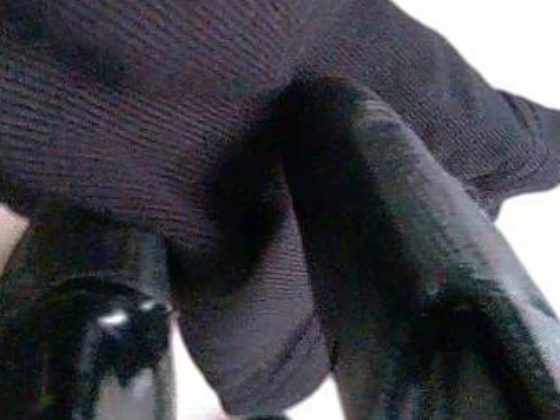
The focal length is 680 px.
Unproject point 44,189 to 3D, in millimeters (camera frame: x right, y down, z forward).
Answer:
(-24, -2, 65)

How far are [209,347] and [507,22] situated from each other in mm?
634

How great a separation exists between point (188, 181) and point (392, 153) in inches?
0.94

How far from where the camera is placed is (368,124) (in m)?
0.076

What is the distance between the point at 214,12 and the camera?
0.071m

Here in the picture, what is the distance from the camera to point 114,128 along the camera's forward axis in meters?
0.069

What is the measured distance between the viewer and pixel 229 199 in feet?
0.287

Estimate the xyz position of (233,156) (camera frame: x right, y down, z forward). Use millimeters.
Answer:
(-6, -7, 85)

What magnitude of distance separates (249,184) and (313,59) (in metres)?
0.022

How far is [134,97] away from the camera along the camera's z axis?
0.069 metres

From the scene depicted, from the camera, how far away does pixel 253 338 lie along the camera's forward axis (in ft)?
0.381

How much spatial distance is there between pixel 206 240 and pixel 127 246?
0.064 feet

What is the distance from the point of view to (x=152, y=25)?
6.5 centimetres

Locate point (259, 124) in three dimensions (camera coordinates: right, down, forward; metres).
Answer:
(-0.003, -0.011, 0.087)

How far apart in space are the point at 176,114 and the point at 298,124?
0.056ft

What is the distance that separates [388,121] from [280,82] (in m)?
0.016

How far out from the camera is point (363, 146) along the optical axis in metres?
0.074

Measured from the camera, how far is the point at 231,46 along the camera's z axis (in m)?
0.075
